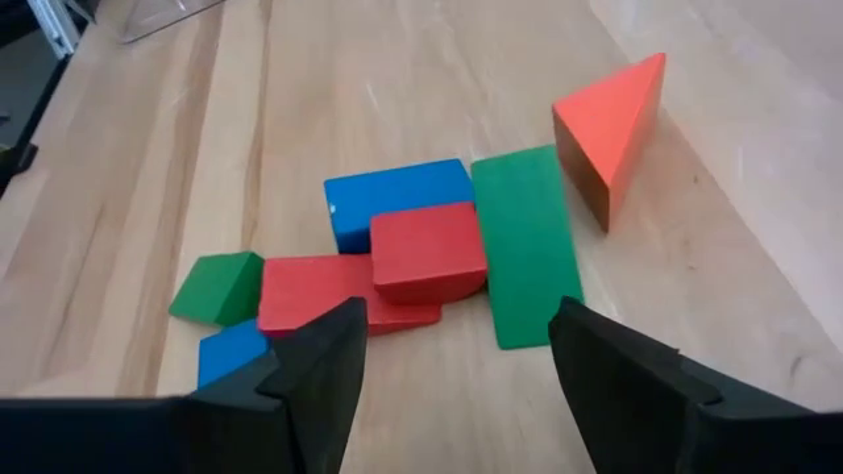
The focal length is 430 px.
Name the horizontal side of the gripper, as seen in the picture, where the blue block at (229, 349) is.
Left
Does the long green block at (519, 192) have to be shifted right or left in the frame to come in line with the gripper?
Left
To get the blue block at (229, 349) over to the red block at (428, 256), would it have to go right or left in the image?
Right
To get to the long green block at (519, 192), does the blue block at (229, 349) need to travel up or down in the frame?
Up
